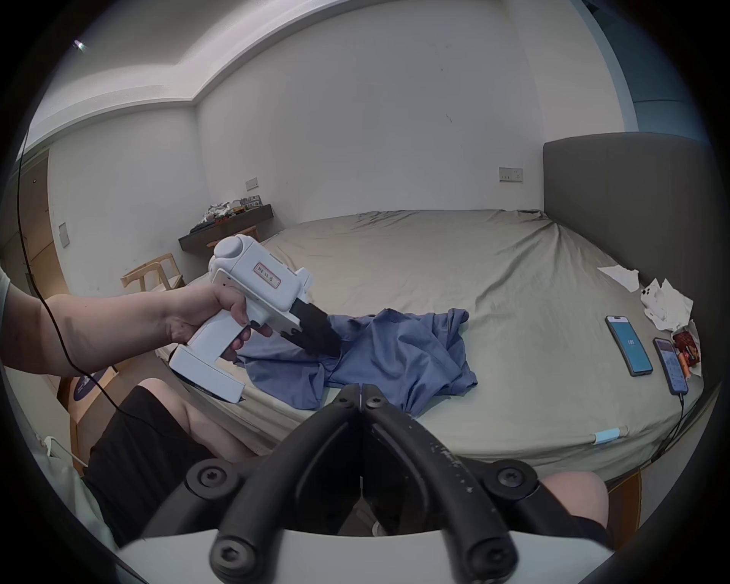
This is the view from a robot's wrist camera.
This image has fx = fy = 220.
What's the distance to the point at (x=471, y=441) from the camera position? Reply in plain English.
Its depth is about 20cm.
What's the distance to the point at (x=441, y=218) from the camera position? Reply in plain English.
Its depth is about 115cm.
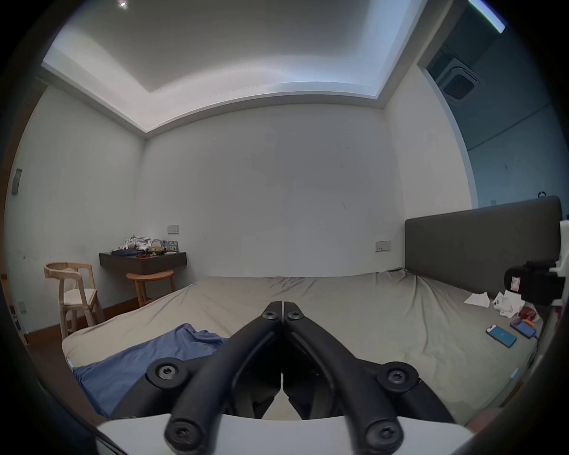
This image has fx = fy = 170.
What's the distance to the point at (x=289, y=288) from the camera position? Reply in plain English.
Its depth is about 122cm.
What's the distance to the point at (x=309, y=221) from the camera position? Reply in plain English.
Its depth is about 152cm.
